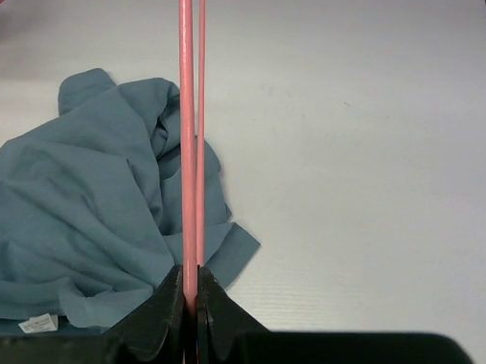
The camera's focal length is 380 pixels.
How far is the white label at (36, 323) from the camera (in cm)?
33.9
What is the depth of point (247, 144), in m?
0.415
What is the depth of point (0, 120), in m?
0.432
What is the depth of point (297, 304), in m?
0.363
